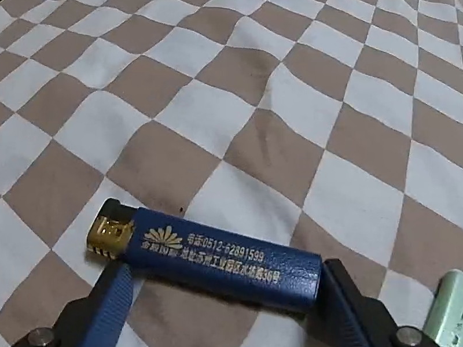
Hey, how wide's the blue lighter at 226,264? 2.0 cm
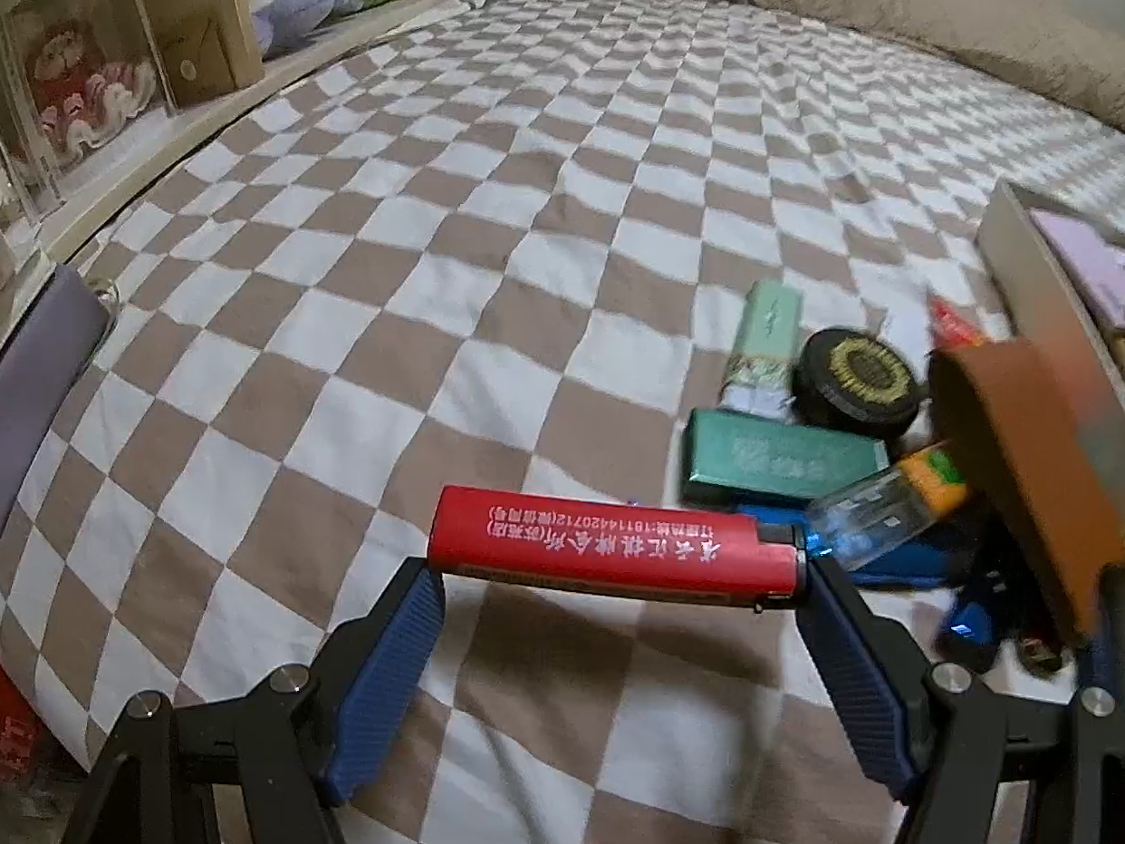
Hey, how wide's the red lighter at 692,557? 1.8 cm
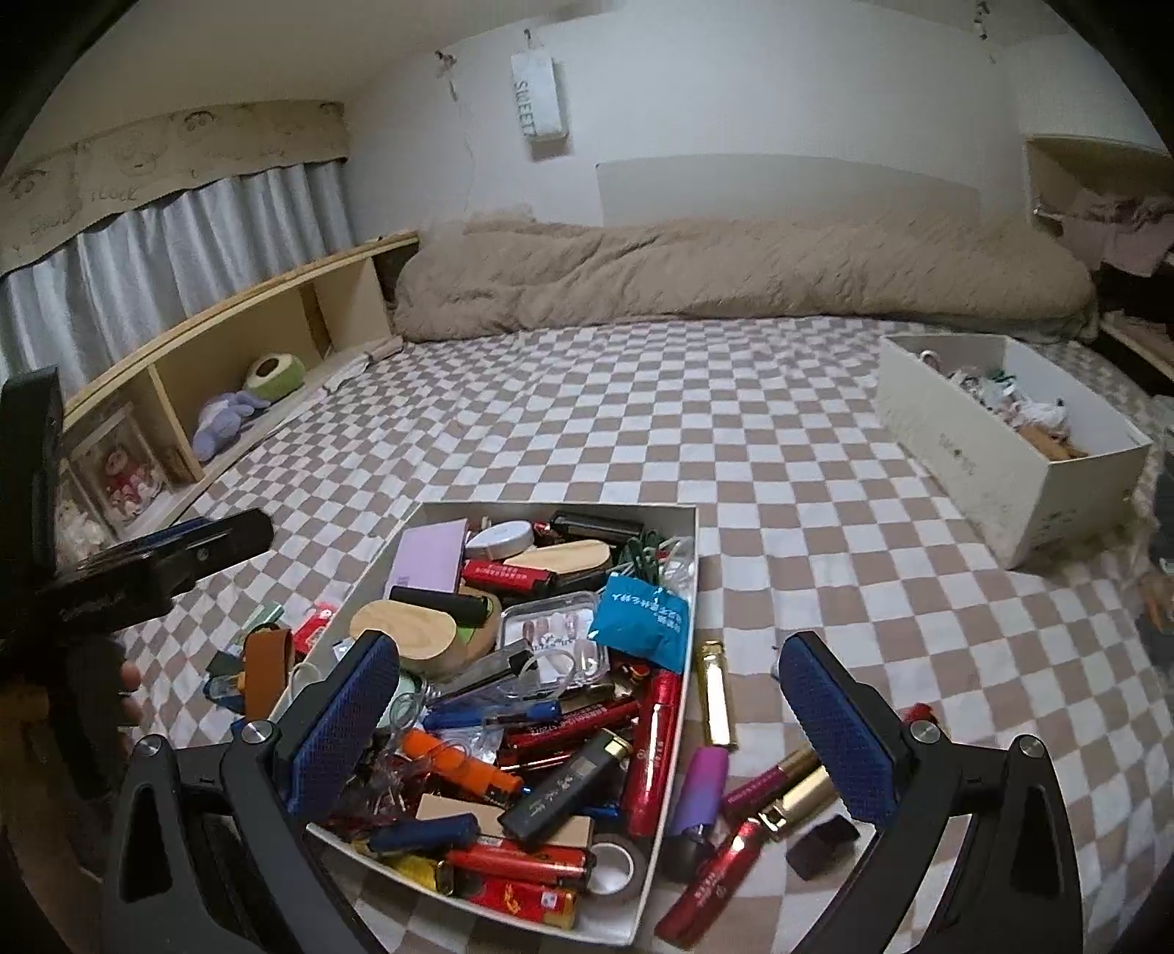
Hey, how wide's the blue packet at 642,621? 6.2 cm
